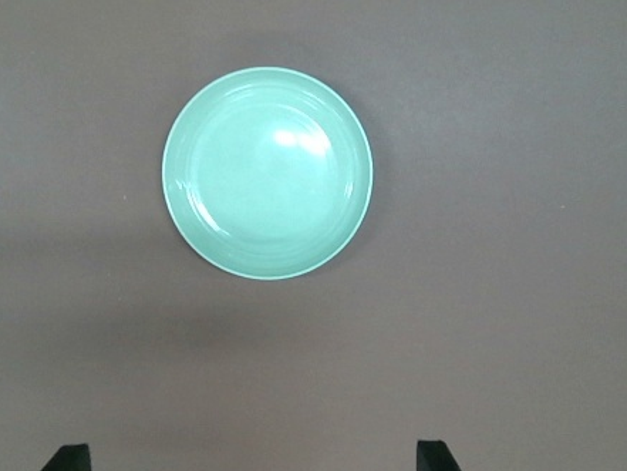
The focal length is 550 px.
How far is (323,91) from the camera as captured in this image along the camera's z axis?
518 mm

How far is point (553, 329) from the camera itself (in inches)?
22.28

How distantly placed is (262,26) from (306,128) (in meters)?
0.105

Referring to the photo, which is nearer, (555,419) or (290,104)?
(290,104)

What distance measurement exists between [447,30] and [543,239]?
8.82 inches

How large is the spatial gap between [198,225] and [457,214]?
25.5 centimetres

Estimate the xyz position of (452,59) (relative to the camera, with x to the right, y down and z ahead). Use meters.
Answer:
(0.132, -0.167, 0.531)

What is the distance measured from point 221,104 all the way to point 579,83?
0.342 m

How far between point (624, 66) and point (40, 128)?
56.6 cm

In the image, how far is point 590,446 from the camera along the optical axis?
22.94 inches

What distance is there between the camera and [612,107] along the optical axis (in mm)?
539

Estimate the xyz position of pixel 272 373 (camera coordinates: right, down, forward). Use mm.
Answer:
(-43, 144, 567)

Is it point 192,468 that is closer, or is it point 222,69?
point 222,69

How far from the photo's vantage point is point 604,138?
0.543 meters

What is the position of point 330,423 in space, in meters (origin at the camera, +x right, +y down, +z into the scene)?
(0.018, 0.198, 0.575)

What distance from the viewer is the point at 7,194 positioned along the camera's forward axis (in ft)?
1.769

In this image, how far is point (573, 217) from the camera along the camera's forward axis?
1.810 feet

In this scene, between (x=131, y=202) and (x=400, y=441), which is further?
(x=400, y=441)

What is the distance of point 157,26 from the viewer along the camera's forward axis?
0.523 m

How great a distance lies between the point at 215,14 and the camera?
0.523 meters

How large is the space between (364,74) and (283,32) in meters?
0.087
